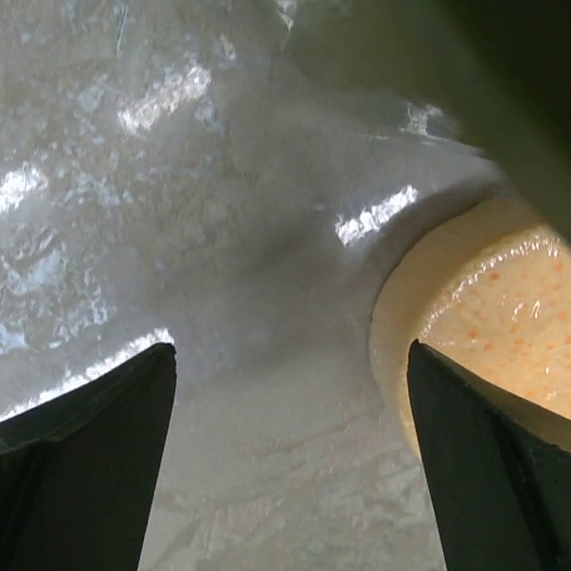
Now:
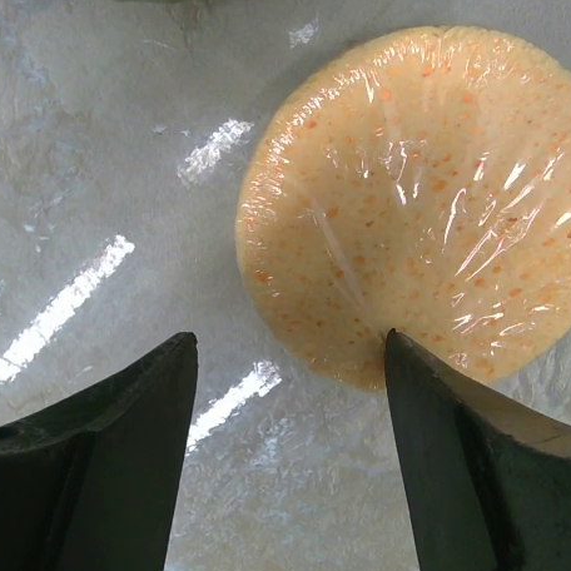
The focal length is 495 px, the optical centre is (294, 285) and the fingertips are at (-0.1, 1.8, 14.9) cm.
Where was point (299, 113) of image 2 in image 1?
[488, 262]
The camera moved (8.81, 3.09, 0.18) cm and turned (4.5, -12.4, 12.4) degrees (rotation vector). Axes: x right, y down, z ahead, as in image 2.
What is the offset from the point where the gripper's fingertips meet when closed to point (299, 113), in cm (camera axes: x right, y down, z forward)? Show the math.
Match in image 1: (488, 262)
Lens distortion: small
Without the rotation = (488, 262) rotated by (-4.5, 12.4, -12.4) degrees = (617, 242)
Disparity in x = 617 - 299 = 318 px
Pixels from centre = 617 - 294 = 323 px
Depth = (focal length * move right - pixels from centre * move ahead) / disparity = (495 * 8.81 - 323 * 0.18) / 318 = (4360.95 - 58.14) / 318 = 4302.81 / 318 = 13.5 cm
Right of the camera = (x - centre x) * depth / focal length = (299 - 294) * 13.5 / 495 = 0.1 cm
Down from the camera = (y - centre y) * depth / focal length = (113 - 285) * 13.5 / 495 = -4.7 cm
From the fingertips = (right, down, depth) - fingertips = (0.1, -4.7, 13.5) - (-0.1, 1.8, 14.9) = (0.2, -6.5, -1.4) cm
Between the fingers? no
